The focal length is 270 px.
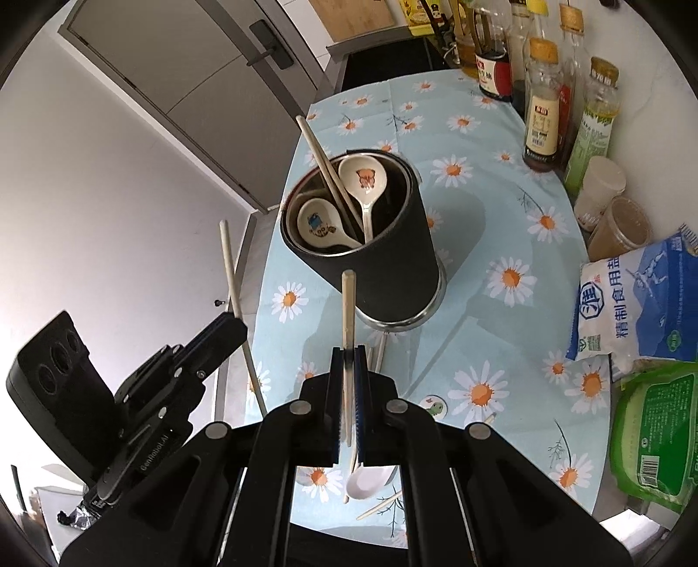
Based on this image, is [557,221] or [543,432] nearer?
[543,432]

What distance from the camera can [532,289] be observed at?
9.76 inches

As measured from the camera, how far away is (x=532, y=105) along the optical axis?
209 millimetres

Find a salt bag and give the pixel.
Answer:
[633,305]

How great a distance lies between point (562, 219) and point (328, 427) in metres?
0.361

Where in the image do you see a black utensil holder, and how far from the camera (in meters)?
[371, 257], 0.170 meters

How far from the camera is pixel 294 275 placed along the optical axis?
0.388m

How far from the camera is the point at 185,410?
108 millimetres

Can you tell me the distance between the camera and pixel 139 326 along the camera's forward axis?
1.033 meters

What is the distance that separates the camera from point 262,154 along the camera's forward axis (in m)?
1.367

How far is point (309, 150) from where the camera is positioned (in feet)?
1.651

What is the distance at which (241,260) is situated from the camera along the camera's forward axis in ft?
5.740

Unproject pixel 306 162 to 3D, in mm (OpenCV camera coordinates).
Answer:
(-79, -252, 488)

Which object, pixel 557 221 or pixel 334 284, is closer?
pixel 334 284

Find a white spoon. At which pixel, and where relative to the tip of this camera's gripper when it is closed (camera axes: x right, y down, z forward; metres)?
(367,480), offset (0.022, 0.175, 0.113)

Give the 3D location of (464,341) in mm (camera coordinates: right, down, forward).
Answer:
(126, 56, 263)

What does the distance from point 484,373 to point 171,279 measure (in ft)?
4.885

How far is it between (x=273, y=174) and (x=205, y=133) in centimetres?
52.2

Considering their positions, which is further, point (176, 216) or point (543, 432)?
point (176, 216)

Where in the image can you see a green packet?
[655, 436]
